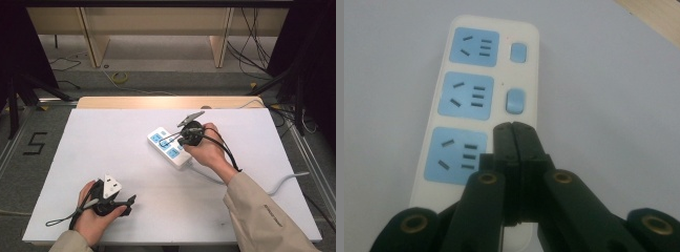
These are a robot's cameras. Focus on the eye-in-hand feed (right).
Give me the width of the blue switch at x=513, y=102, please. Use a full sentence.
The width of the blue switch at x=513, y=102 is 1.2 centimetres.
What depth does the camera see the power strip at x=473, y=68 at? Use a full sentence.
The power strip at x=473, y=68 lies at roughly 16.5 centimetres from the camera.
